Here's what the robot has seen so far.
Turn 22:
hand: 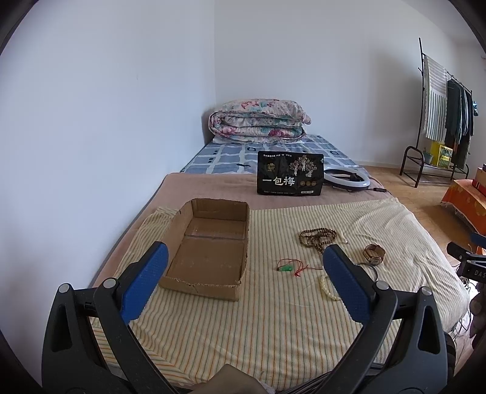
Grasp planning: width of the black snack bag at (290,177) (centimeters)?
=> Just about 15.1 cm.
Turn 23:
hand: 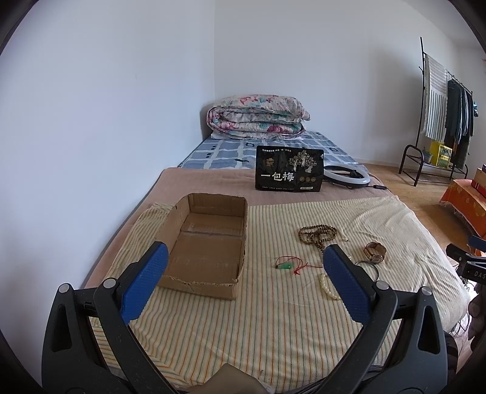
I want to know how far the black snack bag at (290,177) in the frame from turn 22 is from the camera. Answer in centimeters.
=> Roughly 62.6 cm.
